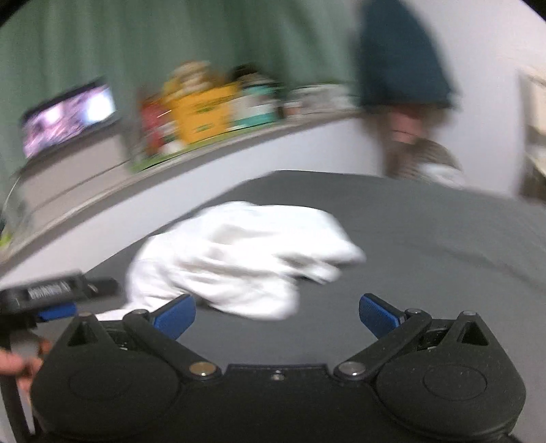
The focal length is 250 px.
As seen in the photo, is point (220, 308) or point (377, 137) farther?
point (377, 137)

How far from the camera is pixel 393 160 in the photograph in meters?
1.62

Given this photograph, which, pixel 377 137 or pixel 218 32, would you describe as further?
pixel 377 137

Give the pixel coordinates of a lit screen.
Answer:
(68, 119)

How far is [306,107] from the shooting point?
4.335ft

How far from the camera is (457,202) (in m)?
0.47

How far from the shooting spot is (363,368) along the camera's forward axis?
6.1cm

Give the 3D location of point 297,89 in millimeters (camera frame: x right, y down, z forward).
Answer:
(109, -874, 1314)

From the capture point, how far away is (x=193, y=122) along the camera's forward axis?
1.06m

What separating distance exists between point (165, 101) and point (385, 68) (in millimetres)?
1147

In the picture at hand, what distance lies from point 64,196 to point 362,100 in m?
1.44

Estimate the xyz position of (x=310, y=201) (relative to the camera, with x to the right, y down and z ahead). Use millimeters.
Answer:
(71, -81, 566)

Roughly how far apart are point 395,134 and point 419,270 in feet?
4.27

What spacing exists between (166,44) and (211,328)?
1596 mm

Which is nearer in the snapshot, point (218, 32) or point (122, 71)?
point (122, 71)

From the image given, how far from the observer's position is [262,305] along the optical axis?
1.027 feet

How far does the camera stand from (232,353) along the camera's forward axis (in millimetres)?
258

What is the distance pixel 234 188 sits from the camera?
715 mm
